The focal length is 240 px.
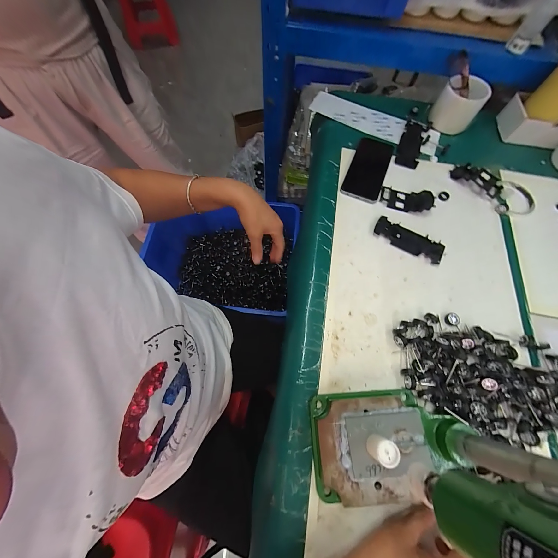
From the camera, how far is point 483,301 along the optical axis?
396 millimetres

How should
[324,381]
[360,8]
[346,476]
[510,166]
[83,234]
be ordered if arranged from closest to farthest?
[83,234] → [346,476] → [324,381] → [360,8] → [510,166]

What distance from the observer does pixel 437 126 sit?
1.722 ft

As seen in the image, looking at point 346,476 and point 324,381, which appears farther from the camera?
point 324,381

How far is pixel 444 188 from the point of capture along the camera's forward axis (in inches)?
18.65

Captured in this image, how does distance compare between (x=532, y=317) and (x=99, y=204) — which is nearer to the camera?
(x=99, y=204)

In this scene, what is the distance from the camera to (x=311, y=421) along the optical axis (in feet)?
1.051

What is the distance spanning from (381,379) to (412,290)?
0.521ft

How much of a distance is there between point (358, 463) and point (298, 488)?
0.086 m

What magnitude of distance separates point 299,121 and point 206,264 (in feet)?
2.440

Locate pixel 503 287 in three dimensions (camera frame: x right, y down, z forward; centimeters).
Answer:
(38.6, 1.5, 40.8)

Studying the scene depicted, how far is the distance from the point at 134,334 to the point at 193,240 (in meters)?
1.110

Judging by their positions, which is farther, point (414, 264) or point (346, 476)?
point (414, 264)

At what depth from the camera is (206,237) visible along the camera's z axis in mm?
1216

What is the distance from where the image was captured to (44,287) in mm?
164

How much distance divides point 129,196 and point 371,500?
0.474 metres

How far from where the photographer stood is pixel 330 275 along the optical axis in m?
0.402

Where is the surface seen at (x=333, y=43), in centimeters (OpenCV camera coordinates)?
(11.3, -49.4, 49.7)

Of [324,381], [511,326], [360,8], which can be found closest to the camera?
[324,381]

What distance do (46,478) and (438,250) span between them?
1.784 feet

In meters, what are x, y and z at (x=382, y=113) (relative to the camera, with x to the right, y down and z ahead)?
(0.240, -0.387, 0.554)

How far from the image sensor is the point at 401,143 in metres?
0.522

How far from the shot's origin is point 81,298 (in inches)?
7.30
